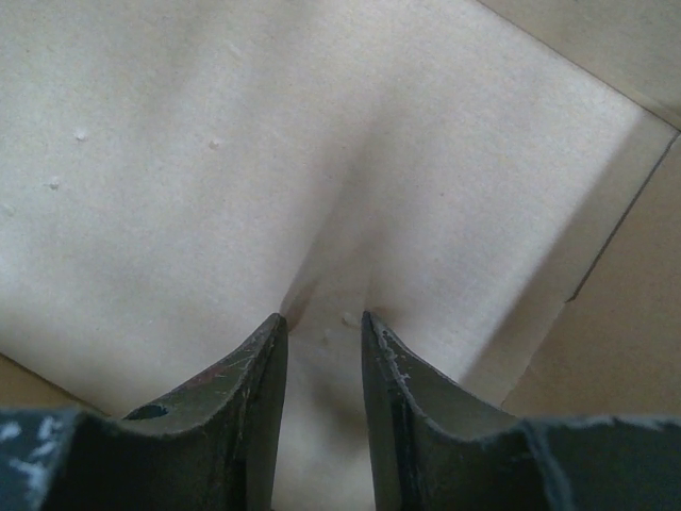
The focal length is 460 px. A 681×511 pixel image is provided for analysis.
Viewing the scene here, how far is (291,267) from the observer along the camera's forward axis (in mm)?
151

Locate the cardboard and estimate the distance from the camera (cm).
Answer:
(151, 160), 14.8 cm

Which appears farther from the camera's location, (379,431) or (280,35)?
(280,35)

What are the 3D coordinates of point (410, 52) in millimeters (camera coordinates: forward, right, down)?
(140, 21, -62)

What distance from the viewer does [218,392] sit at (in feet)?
0.272

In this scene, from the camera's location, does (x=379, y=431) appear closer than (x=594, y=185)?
Yes

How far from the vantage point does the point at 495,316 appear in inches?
5.95

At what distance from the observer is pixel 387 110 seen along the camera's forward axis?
0.143m

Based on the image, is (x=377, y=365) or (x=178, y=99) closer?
(x=377, y=365)

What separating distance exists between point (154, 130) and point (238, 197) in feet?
0.112

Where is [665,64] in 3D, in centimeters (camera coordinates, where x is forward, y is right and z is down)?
(11.9, 8.4, -5.0)

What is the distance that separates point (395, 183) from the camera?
0.480 ft

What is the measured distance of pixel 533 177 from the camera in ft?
0.473

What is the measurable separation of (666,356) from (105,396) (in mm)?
170

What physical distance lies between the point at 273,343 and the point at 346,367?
0.148 ft

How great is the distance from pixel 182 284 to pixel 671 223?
0.147 metres

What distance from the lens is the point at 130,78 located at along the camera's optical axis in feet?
0.473

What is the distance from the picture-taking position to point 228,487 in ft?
0.220
